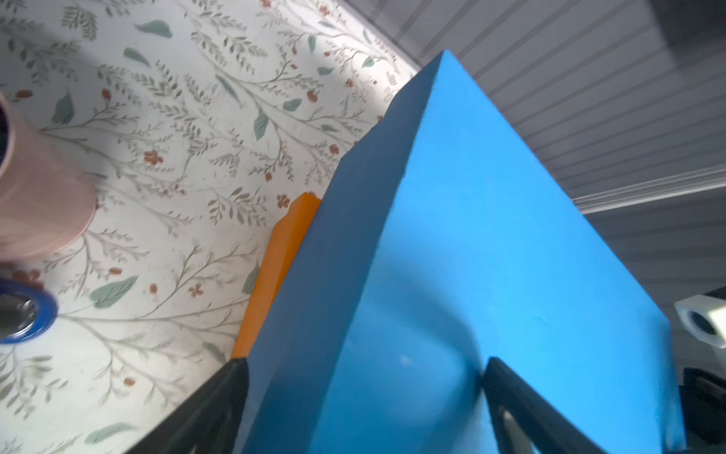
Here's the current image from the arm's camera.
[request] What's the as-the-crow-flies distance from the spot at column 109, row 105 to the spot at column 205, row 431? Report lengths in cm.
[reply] Approx. 29.9 cm.
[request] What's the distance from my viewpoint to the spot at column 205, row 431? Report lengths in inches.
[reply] Approx. 2.8 in.
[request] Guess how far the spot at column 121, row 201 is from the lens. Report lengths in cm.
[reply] Approx. 22.9 cm.
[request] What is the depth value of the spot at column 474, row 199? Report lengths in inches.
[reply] Approx. 4.4 in.
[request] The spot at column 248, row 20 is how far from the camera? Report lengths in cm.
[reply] Approx. 32.2 cm.
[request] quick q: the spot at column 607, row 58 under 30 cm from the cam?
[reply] No.
